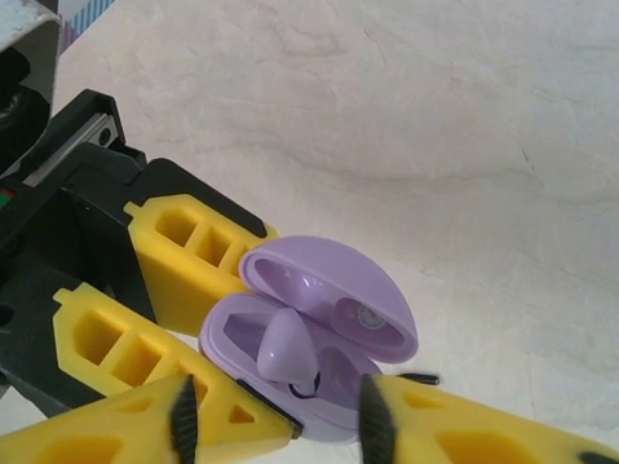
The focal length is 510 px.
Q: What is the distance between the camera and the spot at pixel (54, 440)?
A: The camera is 6.7cm from the spot at pixel (54, 440).
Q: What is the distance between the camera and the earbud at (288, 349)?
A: The camera is 12.2cm from the earbud at (288, 349).
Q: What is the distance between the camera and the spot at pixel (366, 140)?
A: The camera is 42.5cm from the spot at pixel (366, 140).
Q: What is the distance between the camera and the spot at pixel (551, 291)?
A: The camera is 34.1cm from the spot at pixel (551, 291).
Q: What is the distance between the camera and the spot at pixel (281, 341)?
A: The camera is 12.3cm from the spot at pixel (281, 341).
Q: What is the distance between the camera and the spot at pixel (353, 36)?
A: The camera is 47.5cm from the spot at pixel (353, 36).
